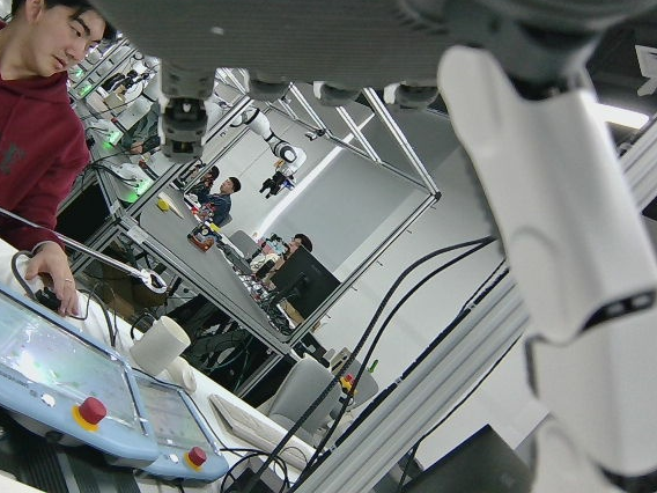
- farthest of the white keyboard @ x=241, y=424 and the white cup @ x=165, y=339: white keyboard
